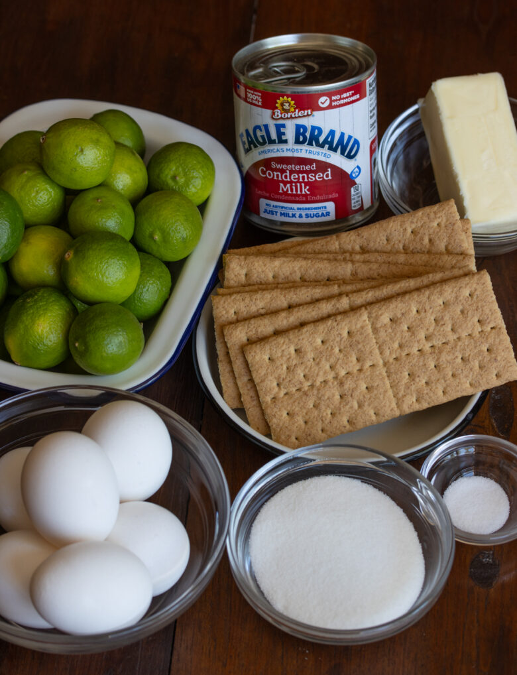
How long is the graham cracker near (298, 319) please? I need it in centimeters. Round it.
12 cm
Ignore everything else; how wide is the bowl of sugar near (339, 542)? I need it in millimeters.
96 mm
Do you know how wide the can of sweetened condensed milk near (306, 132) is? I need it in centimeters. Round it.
7 cm
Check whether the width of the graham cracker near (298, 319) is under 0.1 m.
yes
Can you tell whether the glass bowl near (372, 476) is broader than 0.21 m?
no
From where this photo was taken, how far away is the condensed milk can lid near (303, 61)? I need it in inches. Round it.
23 in
